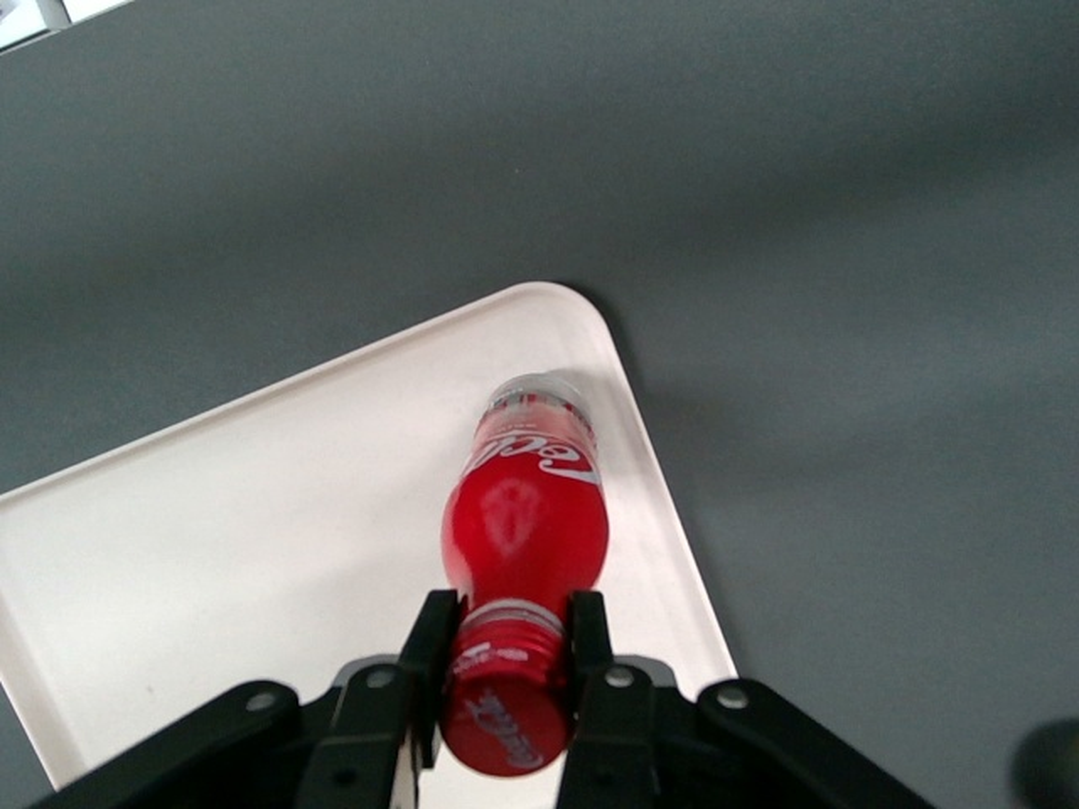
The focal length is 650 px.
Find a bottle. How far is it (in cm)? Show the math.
Location: (526, 513)
Endpoints: (447, 574), (597, 576)
Size in pixels = sqrt((597 - 447)^2 + (576 - 574)^2) = 150 px
True size ≈ 3.9 cm
Depth = focal length * true size / size in pixels = 650 * 3.9 / 150 = 16.9 cm
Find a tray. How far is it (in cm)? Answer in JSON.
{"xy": [257, 540], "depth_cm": 33.3}
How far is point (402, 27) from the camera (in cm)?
29.1
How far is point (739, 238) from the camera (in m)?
0.293
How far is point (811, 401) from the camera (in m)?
0.301
